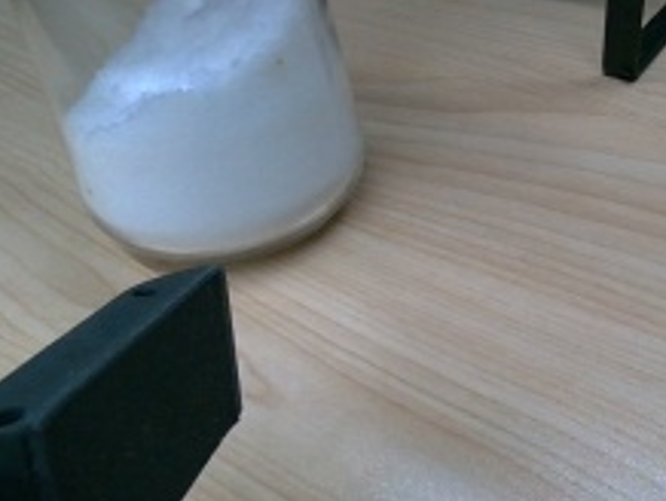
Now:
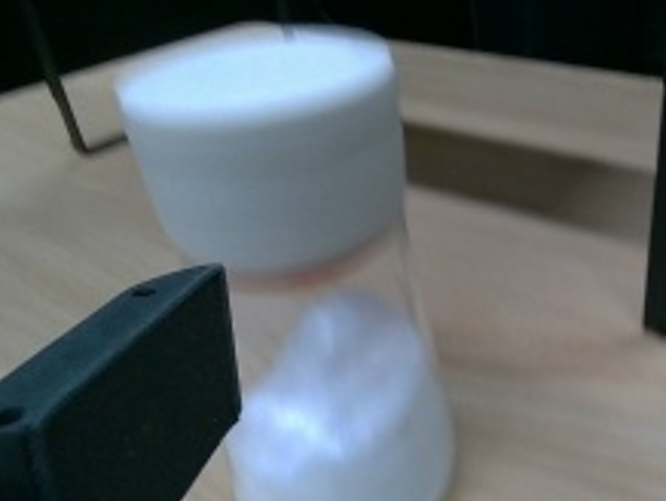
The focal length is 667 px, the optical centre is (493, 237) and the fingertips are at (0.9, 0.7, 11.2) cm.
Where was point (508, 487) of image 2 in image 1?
[428, 203]
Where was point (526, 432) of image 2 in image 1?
[456, 157]
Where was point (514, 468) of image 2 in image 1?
[437, 187]
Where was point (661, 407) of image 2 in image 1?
[618, 138]
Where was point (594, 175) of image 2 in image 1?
out of view
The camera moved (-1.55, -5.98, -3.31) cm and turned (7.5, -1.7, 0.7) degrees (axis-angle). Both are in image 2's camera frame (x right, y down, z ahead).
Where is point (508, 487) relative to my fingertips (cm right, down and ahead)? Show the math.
Match in image 1: (428, 203)
Lens distortion: small
With the camera's turn undone = (428, 203) rotated by (-7.5, 1.7, -0.7) degrees = (448, 291)
Disparity in y = 291 - 487 = -196 px
Pixels from centre = 291 - 237 = 54 px
Depth = (focal length * move down - pixels from centre * move ahead) / disparity = (667 * (-5.98) - 54 * (-3.31)) / (-196) = (-3988.66 - (-178.74)) / (-196) = -3809.92 / (-196) = 19.4 cm
Right of the camera = (x - centre x) * depth / focal length = (508 - 493) * 19.4 / 667 = 0.4 cm
Down from the camera = (y - centre y) * depth / focal length = (487 - 237) * 19.4 / 667 = 7.3 cm
Offset = (right, down, depth) - fingertips = (0.4, 7.3, 19.4) - (0.9, 0.7, 11.2) = (-0.5, 6.6, 8.2) cm
Would the fingertips close on that exact spot? no
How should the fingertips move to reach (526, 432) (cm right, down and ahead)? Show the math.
Match in image 1: (456, 157)
Lens distortion: small
With the camera's turn undone = (456, 157) rotated by (-7.5, 1.7, -0.7) degrees = (476, 245)
Disparity in y = 245 - 432 = -187 px
Pixels from centre = 245 - 237 = 8 px
Depth = (focal length * move down - pixels from centre * move ahead) / disparity = (667 * (-5.98) - 8 * (-3.31)) / (-187) = (-3988.66 - (-26.48)) / (-187) = -3962.18 / (-187) = 21.2 cm
Right of the camera = (x - centre x) * depth / focal length = (526 - 493) * 21.2 / 667 = 1.0 cm
Down from the camera = (y - centre y) * depth / focal length = (432 - 237) * 21.2 / 667 = 6.2 cm
Offset = (right, down, depth) - fingertips = (1.0, 6.2, 21.2) - (0.9, 0.7, 11.2) = (0.1, 5.5, 10.0) cm
Would the fingertips close on that exact spot? no
